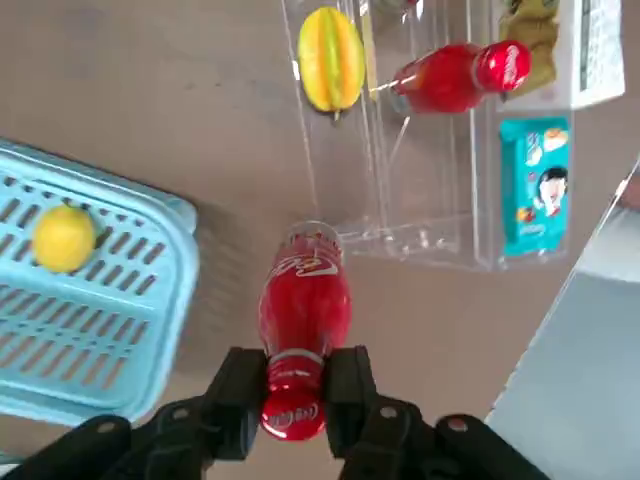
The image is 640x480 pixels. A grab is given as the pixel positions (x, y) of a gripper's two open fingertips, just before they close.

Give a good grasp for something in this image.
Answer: [[61, 199], [74, 271]]

